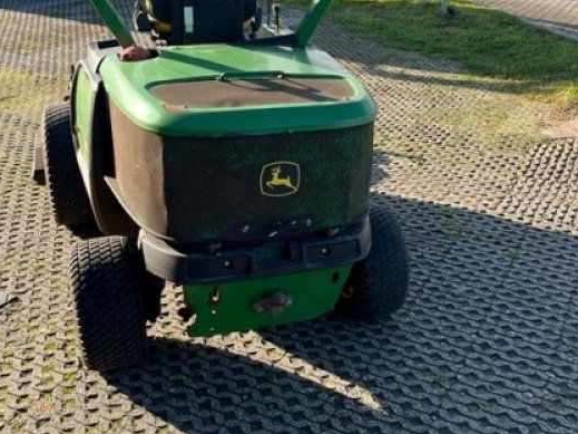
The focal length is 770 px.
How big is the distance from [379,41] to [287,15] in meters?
1.79

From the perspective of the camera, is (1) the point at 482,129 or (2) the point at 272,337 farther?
(1) the point at 482,129

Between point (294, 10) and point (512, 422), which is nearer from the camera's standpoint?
point (512, 422)

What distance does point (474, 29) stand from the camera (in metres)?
9.50

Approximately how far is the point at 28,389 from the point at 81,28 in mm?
7084

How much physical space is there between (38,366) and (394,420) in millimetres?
1536

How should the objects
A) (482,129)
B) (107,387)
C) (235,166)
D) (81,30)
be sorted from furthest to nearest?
(81,30)
(482,129)
(107,387)
(235,166)

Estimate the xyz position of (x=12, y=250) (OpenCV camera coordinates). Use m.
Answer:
(-1.51, 0.18, 4.31)

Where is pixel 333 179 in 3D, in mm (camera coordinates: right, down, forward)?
(166, -141, 2844)

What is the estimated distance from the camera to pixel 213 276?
9.26 ft

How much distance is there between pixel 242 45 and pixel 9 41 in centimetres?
613

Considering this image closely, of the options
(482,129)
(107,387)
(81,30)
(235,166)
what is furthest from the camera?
(81,30)

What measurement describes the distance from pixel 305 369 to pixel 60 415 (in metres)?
1.01

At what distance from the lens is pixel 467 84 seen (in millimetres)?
7572

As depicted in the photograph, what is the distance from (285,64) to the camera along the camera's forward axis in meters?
3.23

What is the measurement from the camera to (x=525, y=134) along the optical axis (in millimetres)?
6206

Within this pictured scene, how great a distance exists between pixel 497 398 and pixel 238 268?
1.25 metres

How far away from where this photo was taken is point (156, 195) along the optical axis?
2.79 metres

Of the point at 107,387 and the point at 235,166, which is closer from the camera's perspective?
the point at 235,166

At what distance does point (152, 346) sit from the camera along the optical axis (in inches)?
138

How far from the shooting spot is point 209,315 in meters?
3.03

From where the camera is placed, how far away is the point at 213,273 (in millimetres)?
2822

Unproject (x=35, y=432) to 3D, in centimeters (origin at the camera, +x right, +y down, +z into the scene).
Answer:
(-97, 82, 302)
